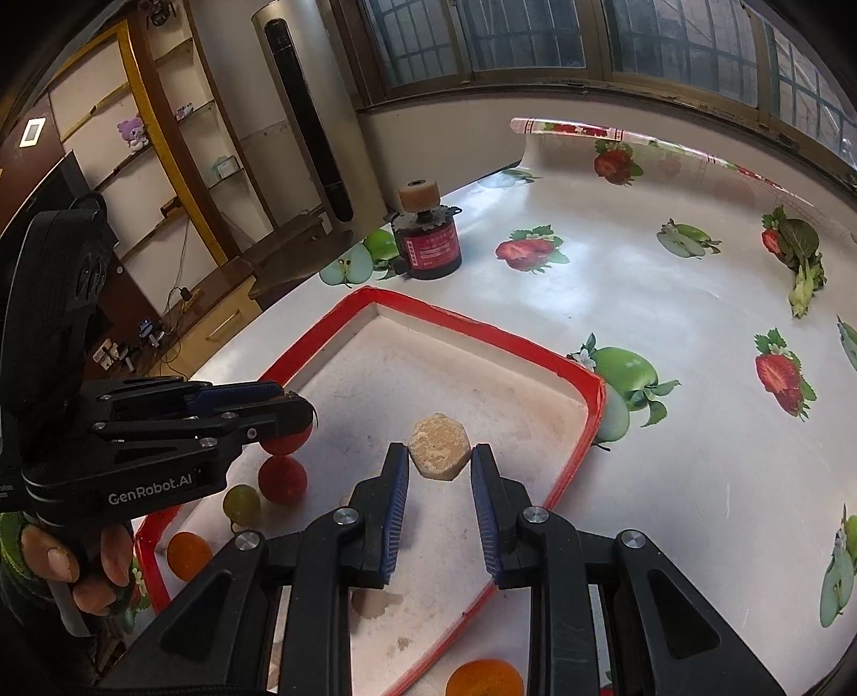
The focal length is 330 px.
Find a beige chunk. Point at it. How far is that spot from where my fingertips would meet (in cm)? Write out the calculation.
Where the fingertips would meet: pixel (439, 459), depth ≈ 12.9 cm
Beige chunk: pixel (440, 446), depth ≈ 12.0 cm
Forward = object depth - fingertip depth = 12.0 - 12.9 = -0.9 cm
Right of the fingertips ≈ 0.0 cm
Down from the fingertips ≈ -0.8 cm
Total distance = √(forward² + right² + down²) = √((-0.9)² + 0.0² + (-0.8)²) = 1.2 cm
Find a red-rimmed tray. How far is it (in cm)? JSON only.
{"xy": [536, 348], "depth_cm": 18.8}
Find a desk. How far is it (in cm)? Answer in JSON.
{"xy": [670, 429], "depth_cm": 16.3}
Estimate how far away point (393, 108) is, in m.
1.39
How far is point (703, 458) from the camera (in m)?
0.14
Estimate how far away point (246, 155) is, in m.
1.38
